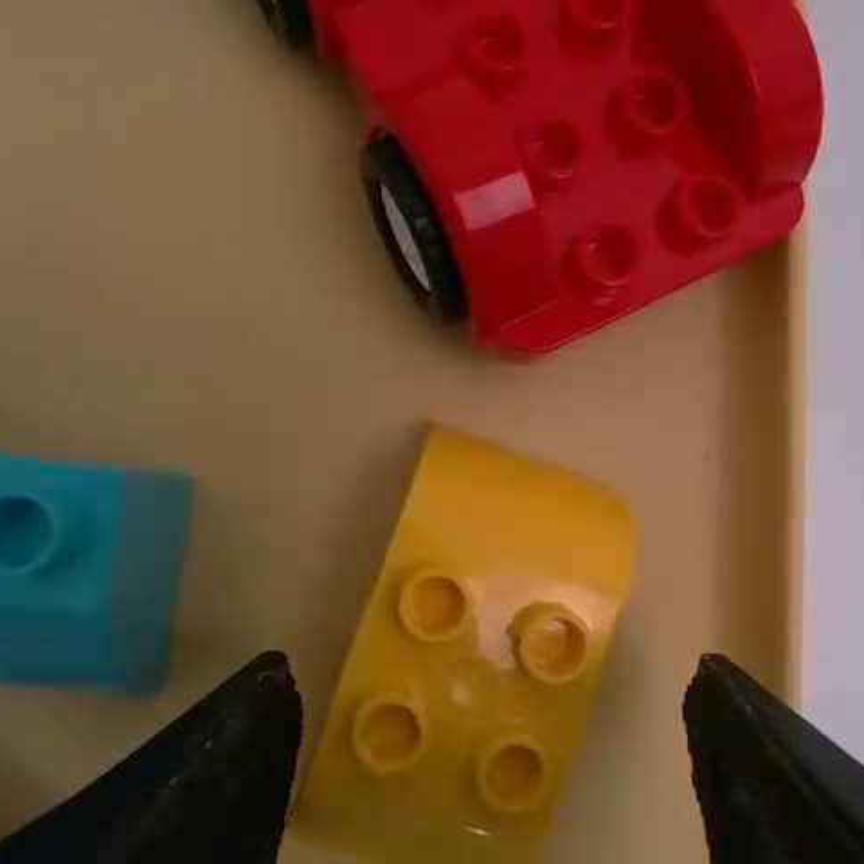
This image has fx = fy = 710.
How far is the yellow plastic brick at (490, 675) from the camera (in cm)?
9.3
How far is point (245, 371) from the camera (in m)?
0.110
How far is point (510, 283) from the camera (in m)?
0.093
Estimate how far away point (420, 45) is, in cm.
9.5
